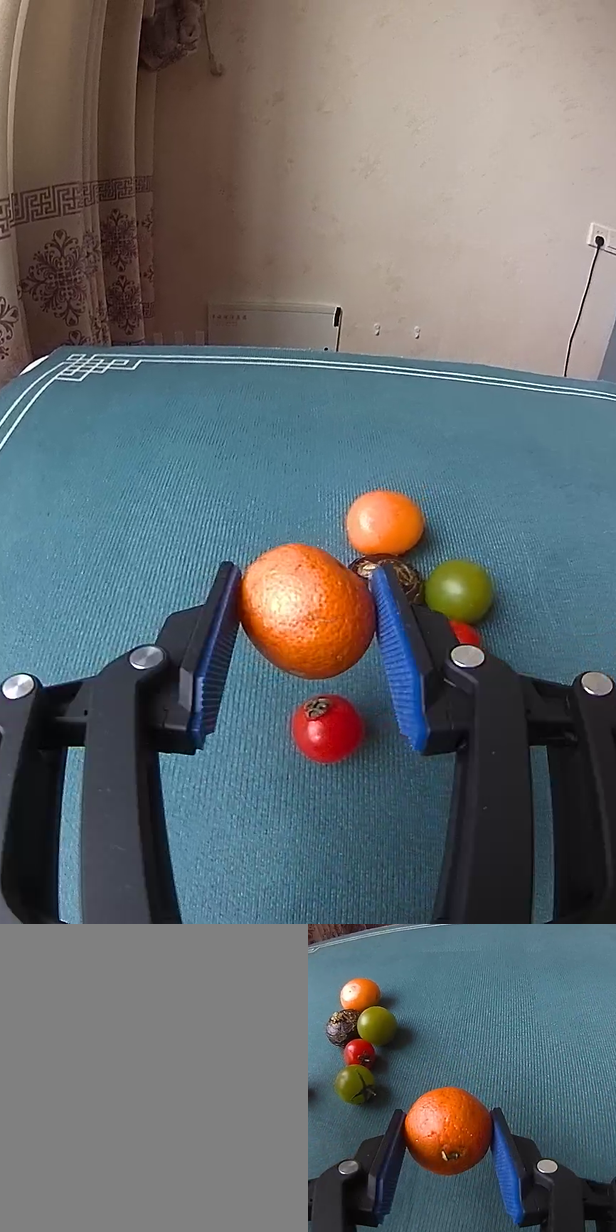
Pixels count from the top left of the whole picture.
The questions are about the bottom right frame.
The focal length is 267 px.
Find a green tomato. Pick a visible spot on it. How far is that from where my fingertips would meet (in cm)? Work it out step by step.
Where the fingertips would meet: pixel (450, 1122), depth ~ 12.9 cm
Green tomato: pixel (377, 1025), depth ~ 21.5 cm
Forward = object depth - fingertip depth = 21.5 - 12.9 = 8.6 cm
Right of the fingertips ~ -6.0 cm
Down from the fingertips ~ -5.5 cm
Straight-line distance = sqrt(forward**2 + right**2 + down**2) = sqrt(8.6**2 + (-6.0)**2 + (-5.5)**2) = 11.8 cm
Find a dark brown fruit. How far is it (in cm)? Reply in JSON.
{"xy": [341, 1028], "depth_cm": 22.9}
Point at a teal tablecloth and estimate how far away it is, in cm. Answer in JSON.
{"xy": [537, 1005], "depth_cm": 23.5}
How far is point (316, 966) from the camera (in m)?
0.377
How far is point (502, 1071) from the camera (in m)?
0.193
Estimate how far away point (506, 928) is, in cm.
36.2
